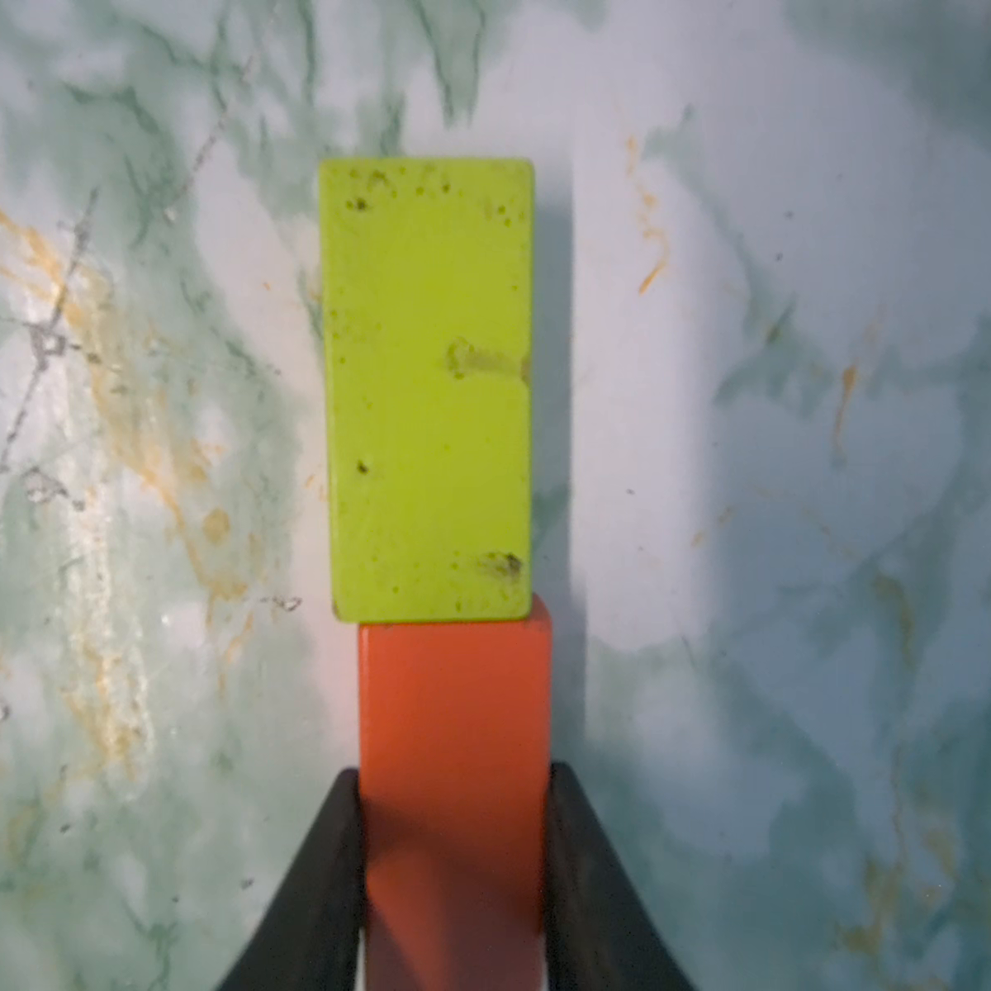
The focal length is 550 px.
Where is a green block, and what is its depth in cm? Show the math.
Position in the image: (424, 221)
Opposite edges: (327, 390), (528, 390)
Span in the image = 528 - 327 = 201 px
True span ≈ 2.8 cm
Depth = focal length · true span / span in the image = 550 · 2.8 / 201 = 7.7 cm
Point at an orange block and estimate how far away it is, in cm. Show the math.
Position in the image: (452, 679)
Opposite edges: (361, 794), (545, 795)
Span in the image = √((545 - 361)² + (795 - 794)²) = 184 px
True span ≈ 2.7 cm
Depth = focal length · true span / span in the image = 550 · 2.7 / 184 = 8.1 cm
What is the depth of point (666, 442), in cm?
9.6
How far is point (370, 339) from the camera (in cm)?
7.5
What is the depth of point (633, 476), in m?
0.096
